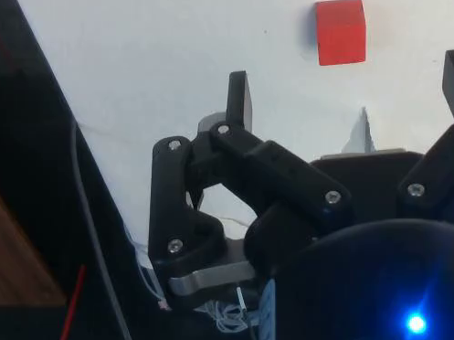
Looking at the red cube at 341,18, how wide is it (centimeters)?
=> approximately 5 cm
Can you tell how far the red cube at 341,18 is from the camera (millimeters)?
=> approximately 566 mm
